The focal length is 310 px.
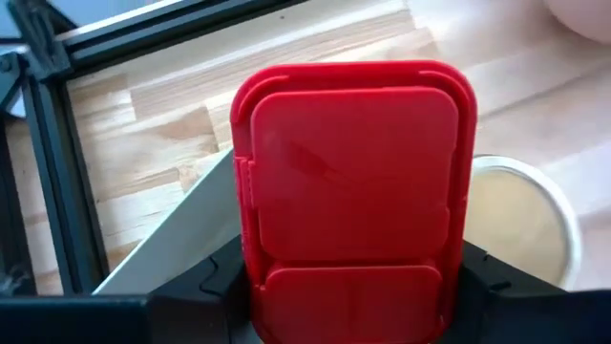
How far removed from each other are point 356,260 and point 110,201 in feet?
0.76

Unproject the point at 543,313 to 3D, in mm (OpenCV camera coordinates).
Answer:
(36, 21, 47)

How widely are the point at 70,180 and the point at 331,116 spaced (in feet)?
0.77

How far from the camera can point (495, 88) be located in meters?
0.23

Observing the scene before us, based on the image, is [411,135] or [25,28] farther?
[25,28]

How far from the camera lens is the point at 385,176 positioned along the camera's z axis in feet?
0.20

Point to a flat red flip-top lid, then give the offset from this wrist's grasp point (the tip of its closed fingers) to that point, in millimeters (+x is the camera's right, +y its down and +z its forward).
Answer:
(353,200), offset (-1, -14, -46)

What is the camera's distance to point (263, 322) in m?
0.07

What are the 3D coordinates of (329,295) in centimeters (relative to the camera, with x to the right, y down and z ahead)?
(0.5, 2.7, 6.9)

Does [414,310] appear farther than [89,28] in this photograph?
No

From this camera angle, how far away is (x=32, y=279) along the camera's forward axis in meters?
0.22

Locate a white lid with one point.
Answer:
(521, 215)

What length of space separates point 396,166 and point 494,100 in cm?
21.9

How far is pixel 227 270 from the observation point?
0.07 meters

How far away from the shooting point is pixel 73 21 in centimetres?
25.4

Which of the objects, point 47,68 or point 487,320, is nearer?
point 487,320

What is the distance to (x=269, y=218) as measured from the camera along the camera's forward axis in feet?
0.22

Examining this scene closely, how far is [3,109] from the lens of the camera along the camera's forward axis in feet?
0.74
